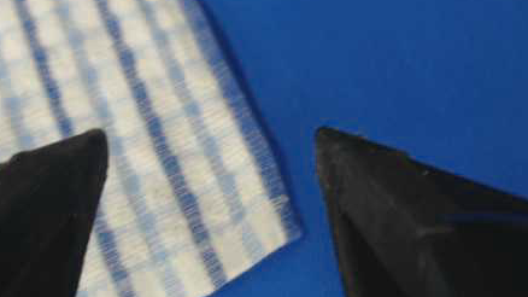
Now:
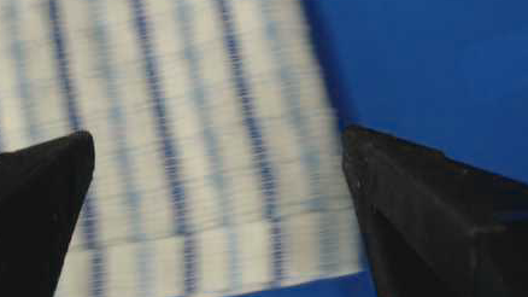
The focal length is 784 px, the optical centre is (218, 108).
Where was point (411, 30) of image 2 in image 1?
out of view
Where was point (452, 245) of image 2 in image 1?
on the gripper
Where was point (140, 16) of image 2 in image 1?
out of view
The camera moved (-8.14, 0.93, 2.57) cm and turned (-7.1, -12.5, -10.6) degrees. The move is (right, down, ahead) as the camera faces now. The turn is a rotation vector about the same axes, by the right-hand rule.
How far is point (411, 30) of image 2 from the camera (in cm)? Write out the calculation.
Same point in image 1: out of view, so can't triangulate
Depth by eye ≈ 23.2 cm
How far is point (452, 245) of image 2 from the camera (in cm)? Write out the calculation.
Same point in image 1: it moves with the camera, so can't triangulate
Depth by eye ≈ 9.4 cm
